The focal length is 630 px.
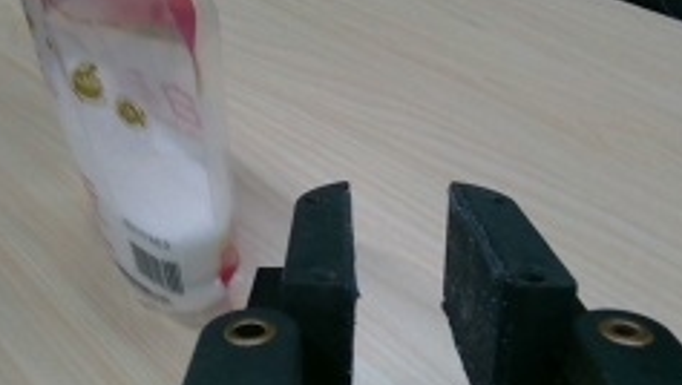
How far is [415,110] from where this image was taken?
1.312ft

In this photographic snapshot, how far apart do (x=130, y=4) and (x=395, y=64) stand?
0.878 feet

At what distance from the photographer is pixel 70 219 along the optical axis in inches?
13.10

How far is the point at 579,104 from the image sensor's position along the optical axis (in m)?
0.405

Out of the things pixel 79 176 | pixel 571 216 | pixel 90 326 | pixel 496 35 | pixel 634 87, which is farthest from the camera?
pixel 496 35

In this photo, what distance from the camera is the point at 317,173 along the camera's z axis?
1.174 ft

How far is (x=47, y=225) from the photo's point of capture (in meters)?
0.329

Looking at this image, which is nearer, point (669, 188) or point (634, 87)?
point (669, 188)

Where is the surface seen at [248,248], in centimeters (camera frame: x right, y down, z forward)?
(-4.7, 2.9, 31.9)

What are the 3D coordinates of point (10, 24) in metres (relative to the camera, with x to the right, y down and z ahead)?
(-0.252, -0.128, 0.476)

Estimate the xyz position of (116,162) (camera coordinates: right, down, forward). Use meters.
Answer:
(-0.080, -0.011, 0.224)

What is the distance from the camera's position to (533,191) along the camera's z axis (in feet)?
1.142

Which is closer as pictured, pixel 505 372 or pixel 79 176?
pixel 505 372

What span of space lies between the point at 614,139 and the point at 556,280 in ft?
1.117

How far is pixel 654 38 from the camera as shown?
46.2 cm

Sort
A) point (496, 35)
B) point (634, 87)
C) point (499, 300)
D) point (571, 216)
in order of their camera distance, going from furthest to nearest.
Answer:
point (496, 35) → point (634, 87) → point (571, 216) → point (499, 300)

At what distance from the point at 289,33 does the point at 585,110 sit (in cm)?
21.6

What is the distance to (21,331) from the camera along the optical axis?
28.3 centimetres

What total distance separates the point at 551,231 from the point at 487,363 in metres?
0.265

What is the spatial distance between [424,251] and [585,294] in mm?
80

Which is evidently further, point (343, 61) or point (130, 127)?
point (343, 61)

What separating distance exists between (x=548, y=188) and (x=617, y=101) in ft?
0.340

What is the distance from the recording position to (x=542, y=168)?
36.2cm
